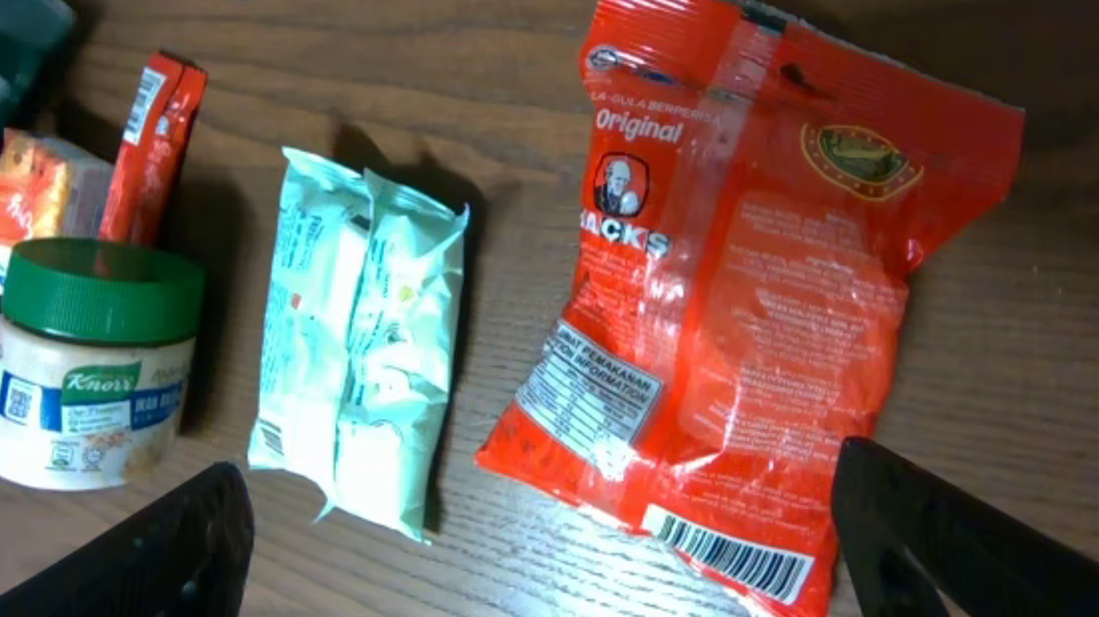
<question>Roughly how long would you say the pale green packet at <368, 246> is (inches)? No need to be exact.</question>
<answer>Around 5in</answer>
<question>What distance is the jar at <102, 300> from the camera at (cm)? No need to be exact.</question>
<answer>Around 23cm</answer>
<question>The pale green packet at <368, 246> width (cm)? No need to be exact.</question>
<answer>Around 7cm</answer>
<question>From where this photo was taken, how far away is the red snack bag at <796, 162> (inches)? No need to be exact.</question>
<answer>Around 6in</answer>
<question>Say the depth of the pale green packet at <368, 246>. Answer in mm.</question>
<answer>Around 213mm</answer>
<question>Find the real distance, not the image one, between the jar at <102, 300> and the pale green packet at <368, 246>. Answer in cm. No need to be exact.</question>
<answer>Around 10cm</answer>
